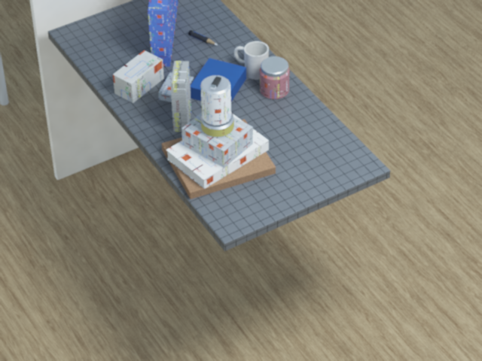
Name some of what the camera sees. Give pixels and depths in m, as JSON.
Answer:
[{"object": "box", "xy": [162, 28], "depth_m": 4.033}, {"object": "mug", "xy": [253, 58], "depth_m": 4.028}]

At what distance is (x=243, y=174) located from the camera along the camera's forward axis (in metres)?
3.767

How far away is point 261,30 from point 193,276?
122.5cm

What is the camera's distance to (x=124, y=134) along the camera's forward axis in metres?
4.775

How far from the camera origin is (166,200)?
466.3 cm

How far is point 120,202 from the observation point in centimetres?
465.9

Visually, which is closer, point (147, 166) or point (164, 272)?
point (164, 272)

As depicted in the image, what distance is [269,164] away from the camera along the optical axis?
12.442 feet

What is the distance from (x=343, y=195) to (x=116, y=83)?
0.722 meters

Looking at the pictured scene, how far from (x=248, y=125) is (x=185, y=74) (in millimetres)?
226

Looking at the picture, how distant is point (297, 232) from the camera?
455.0 cm

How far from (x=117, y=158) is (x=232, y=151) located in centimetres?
114.5

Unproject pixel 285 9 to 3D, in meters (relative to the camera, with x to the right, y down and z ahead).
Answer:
(0.165, -0.632, 5.382)

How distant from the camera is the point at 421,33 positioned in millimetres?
5266

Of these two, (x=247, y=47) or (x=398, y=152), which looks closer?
(x=247, y=47)

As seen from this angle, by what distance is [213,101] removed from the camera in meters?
3.655

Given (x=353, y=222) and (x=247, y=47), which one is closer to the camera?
(x=247, y=47)

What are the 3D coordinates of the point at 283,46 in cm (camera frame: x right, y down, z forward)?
(15.2, -48.1, 522.4)
